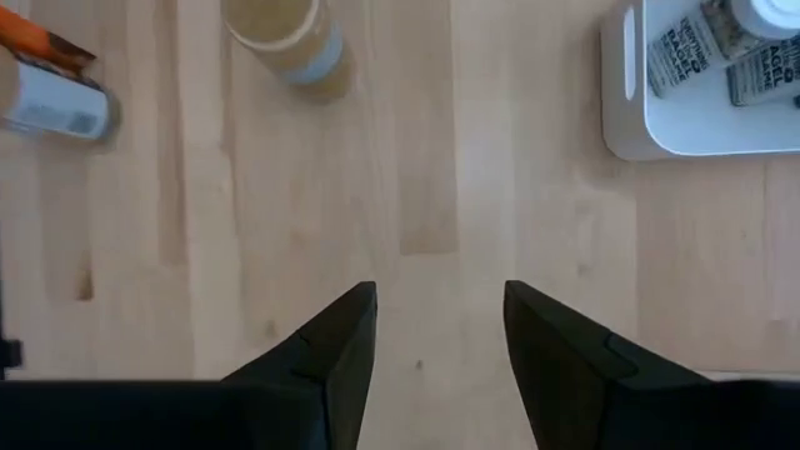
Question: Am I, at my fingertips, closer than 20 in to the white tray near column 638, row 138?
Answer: yep

